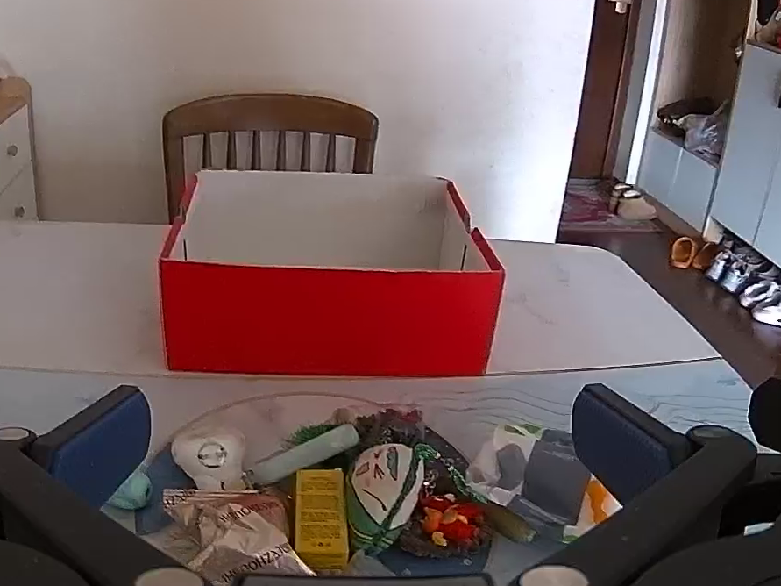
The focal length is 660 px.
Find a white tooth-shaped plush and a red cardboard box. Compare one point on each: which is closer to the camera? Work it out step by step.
White tooth-shaped plush: pixel (210, 455), depth ≈ 42.8 cm
Red cardboard box: pixel (283, 273), depth ≈ 50.8 cm
Depths: 42.8 < 50.8
Answer: white tooth-shaped plush
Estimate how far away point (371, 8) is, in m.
1.37
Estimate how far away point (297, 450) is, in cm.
42.2
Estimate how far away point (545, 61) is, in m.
1.48
